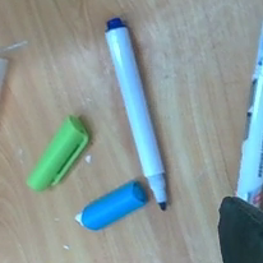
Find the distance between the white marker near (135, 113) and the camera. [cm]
22.0cm

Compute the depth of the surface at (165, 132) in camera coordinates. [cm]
22.3cm

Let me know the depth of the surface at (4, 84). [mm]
255mm

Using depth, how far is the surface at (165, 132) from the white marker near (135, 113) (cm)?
1.6cm

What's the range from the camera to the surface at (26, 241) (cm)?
25.9cm

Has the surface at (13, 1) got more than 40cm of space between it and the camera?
nope

